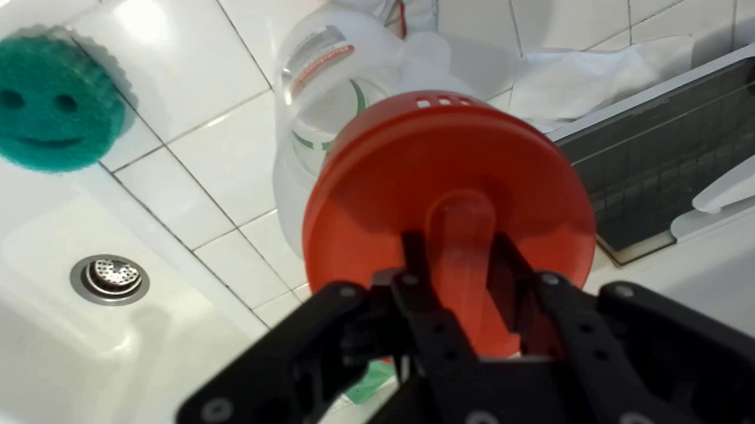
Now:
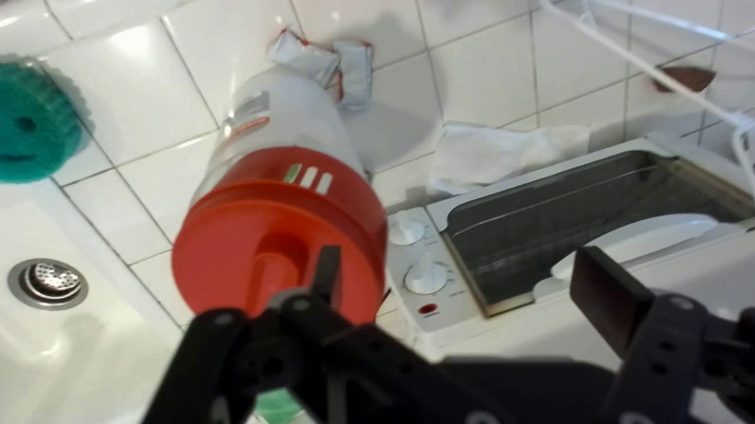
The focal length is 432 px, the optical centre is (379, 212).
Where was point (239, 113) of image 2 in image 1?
[300, 57]
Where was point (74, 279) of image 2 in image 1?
[134, 273]
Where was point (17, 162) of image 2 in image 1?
[63, 147]
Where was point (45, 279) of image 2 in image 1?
[105, 275]
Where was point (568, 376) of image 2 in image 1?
on the gripper
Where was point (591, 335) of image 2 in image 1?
[735, 277]
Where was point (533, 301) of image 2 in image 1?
[675, 241]
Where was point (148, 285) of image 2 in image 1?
[213, 270]
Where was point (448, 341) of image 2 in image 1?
hidden
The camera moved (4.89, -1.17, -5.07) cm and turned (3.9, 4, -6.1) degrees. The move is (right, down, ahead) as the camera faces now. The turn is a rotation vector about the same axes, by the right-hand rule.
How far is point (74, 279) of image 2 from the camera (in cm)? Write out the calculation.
Same point in image 1: (134, 273)
Lens distortion: small
With the camera's turn undone = (134, 273) rotated by (-3.9, -4, 6.1) degrees = (83, 277)
Shift in x = 83 - 74 = 9 px, too small to triangulate
Depth ≈ 72.9 cm
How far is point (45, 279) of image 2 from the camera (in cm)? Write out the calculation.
Same point in image 1: (105, 275)
Lens distortion: small
With the camera's turn undone = (105, 275) rotated by (-3.9, -4, 6.1) degrees = (50, 276)
Shift in x = 50 - 45 = 5 px, too small to triangulate
Depth ≈ 71.8 cm
